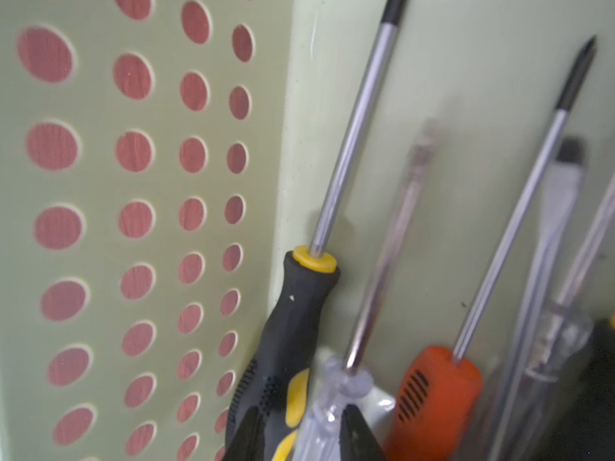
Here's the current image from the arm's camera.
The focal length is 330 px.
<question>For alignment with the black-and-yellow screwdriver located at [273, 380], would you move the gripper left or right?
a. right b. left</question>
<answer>b</answer>
